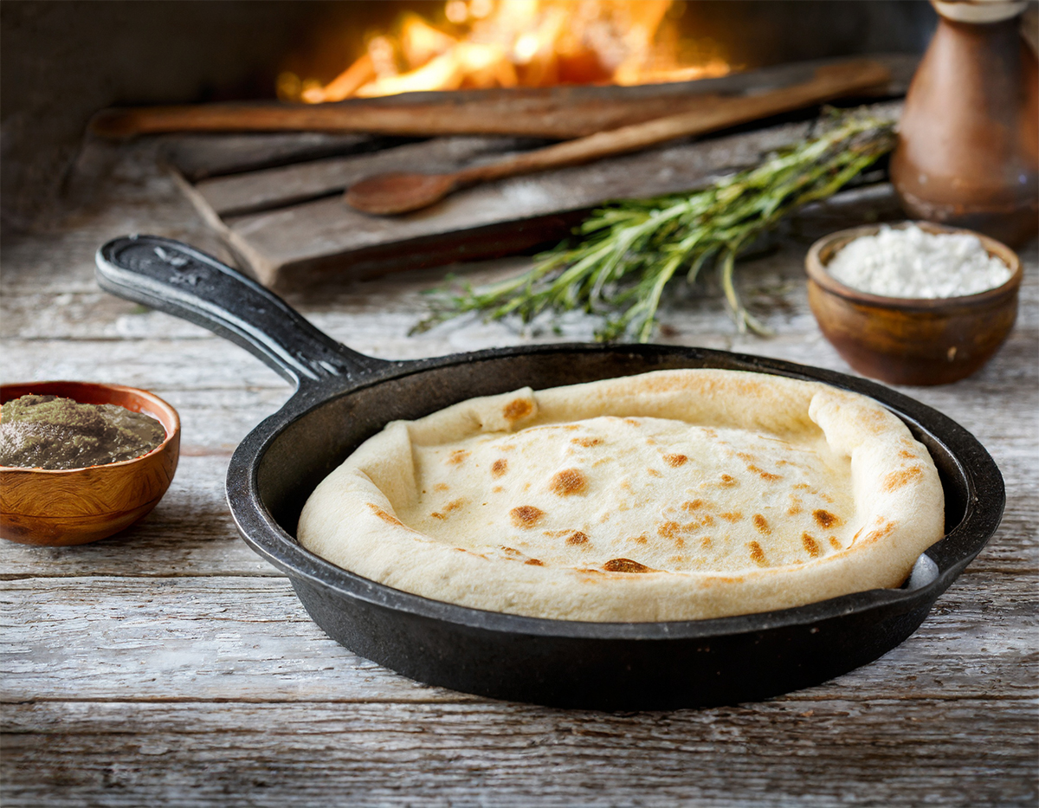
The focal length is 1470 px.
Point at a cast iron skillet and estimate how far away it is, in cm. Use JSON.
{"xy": [489, 635], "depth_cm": 45.6}
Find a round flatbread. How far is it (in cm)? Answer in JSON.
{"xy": [635, 500], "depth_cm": 51.5}
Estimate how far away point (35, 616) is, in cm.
52.8
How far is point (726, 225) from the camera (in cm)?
76.6
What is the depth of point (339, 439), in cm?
56.4
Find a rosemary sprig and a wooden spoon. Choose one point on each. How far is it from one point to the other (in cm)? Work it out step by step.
Rosemary sprig: pixel (676, 239), depth ~ 77.0 cm
Wooden spoon: pixel (615, 142), depth ~ 87.3 cm
Difference across the image ~ 7.4 cm
Depth difference = 87.3 - 77.0 = 10.3 cm
Total distance = sqrt(difference across the image**2 + depth difference**2) = sqrt(7.4**2 + 10.3**2) = 12.7 cm
